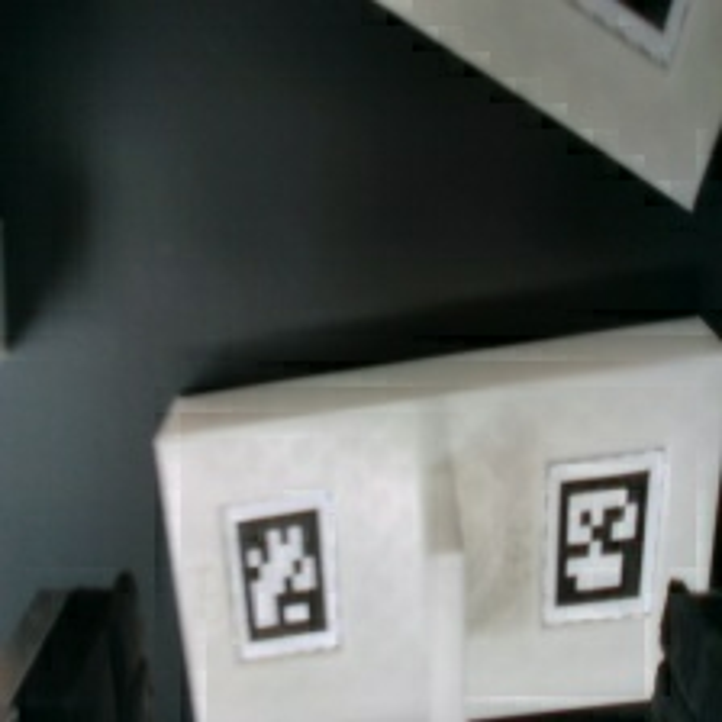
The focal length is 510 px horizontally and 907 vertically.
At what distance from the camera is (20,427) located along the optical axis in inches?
5.09

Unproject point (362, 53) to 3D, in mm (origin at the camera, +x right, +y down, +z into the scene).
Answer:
(-1, -36, 109)

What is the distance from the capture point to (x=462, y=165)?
0.114 metres

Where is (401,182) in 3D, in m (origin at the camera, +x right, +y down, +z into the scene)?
(0.008, -0.022, 0.115)

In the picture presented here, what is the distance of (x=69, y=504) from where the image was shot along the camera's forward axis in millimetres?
134

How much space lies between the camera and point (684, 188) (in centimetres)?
10.1

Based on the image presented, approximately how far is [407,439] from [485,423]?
17 mm

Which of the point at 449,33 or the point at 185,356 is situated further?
the point at 185,356

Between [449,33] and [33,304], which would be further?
[33,304]

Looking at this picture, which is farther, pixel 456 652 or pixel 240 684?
pixel 240 684

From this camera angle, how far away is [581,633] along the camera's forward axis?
12.4 cm

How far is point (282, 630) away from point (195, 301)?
5.0 cm

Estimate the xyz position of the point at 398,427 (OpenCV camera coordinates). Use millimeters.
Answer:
(7, 9, 114)

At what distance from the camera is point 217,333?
0.123 metres

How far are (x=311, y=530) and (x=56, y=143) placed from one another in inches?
2.97

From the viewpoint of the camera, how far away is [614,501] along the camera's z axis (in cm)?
11.7

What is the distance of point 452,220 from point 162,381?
0.074 meters

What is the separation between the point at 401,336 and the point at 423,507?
25mm

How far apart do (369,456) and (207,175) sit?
51 millimetres

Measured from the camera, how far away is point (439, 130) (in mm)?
112

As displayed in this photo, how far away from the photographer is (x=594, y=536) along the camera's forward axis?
11.9 cm
